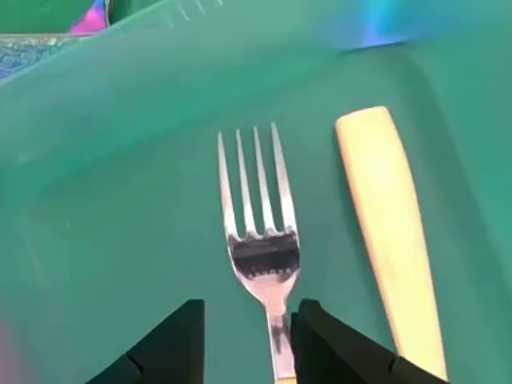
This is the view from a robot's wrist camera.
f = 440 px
[request] Should the jaws be shifted right to match up with the teal tray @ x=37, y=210? Answer in JSON.
[reply] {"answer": false}
[request] How far across, left or right, is the cream-handled fork @ x=264, y=251 from the jaws (m)? Answer in JSON. Use signs: + is right.
[reply] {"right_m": 0.010}
[request] how much the gripper must go left-right, up-down and front-back for touching the cream handle @ x=369, y=142 (m)? Answer in JSON. Positive means right and down and forward.
[reply] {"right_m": 0.044, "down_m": -0.037, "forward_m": 0.050}
[request] Along the approach direction, how far must the gripper still advance to reach the cream-handled fork @ x=264, y=251 (m)? Answer in JSON.
[reply] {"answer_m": 0.046}
[request] 0.06 metres forward along the gripper axis — would that still leave it short of the teal tray? Answer in JSON.
[reply] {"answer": true}
[request] In the end effector frame, what up/down move lines me up with the teal tray (m)? Answer in JSON. Positive means down.
[reply] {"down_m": -0.005}
